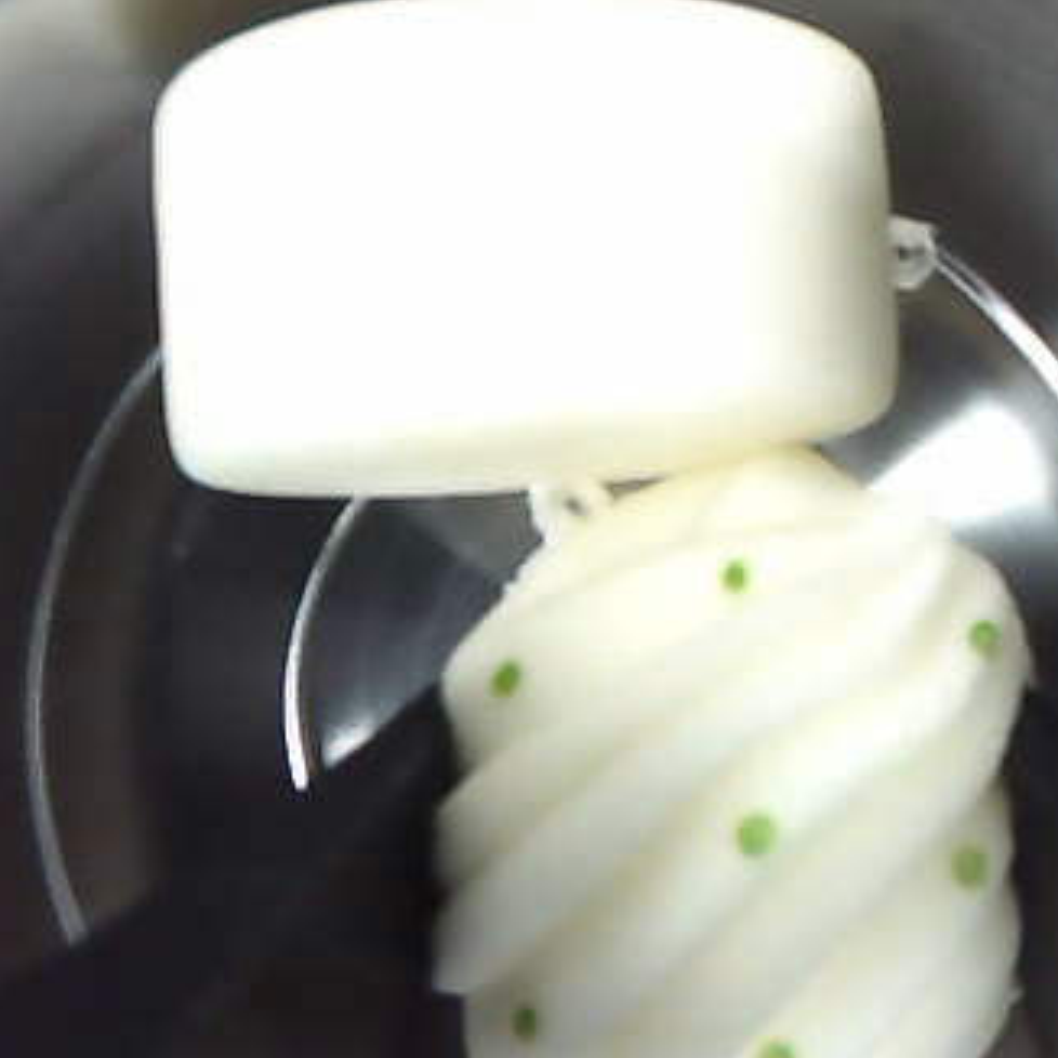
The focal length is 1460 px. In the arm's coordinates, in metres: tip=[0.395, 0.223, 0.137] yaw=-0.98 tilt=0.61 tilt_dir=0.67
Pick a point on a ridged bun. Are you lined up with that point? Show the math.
Ridged bun: at (741, 855)
Where the gripper would land, going straight down: (728, 732)
Error right in the image ≈ 0.002 m
Error up in the image ≈ -0.008 m
Image right, in the arm's axes = (cos(yaw), sin(yaw)) = (cos(-0.98), sin(-0.98)) = (0.557, -0.830)
Image up, in the arm's axes = (-sin(yaw), cos(yaw)) = (0.830, 0.557)
Move = error right × image right + error up × image up = 0.002 × (0.557, -0.830) + (-0.008) × (0.830, 0.557) = (-0.006, -0.006) m
Goal = tip + move = (0.395, 0.223) + (-0.006, -0.006) = (0.389, 0.217) m
Length of the move = √((-0.006)² + (-0.006)²) = 0.008 m
Lined up (within 0.02 m)? 0.008 < 0.02, so yes
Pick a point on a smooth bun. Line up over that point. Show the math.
Smooth bun: at (524, 241)
Where the gripper would land, going straight down: (728, 732)
Error right in the image ≈ -0.013 m
Error up in the image ≈ 0.033 m
Image right, in the arm's axes = (cos(yaw), sin(yaw)) = (cos(-0.98), sin(-0.98)) = (0.557, -0.830)
Image up, in the arm's axes = (-sin(yaw), cos(yaw)) = (0.830, 0.557)
Move = error right × image right + error up × image up = -0.013 × (0.557, -0.830) + 0.033 × (0.830, 0.557) = (0.020, 0.029) m
Goal = tip + move = (0.395, 0.223) + (0.020, 0.029) = (0.415, 0.252) m
Length of the move = √(0.020² + 0.029²) = 0.035 m
Already lined up (within 0.02 m)? 0.035 ≥ 0.02, so no
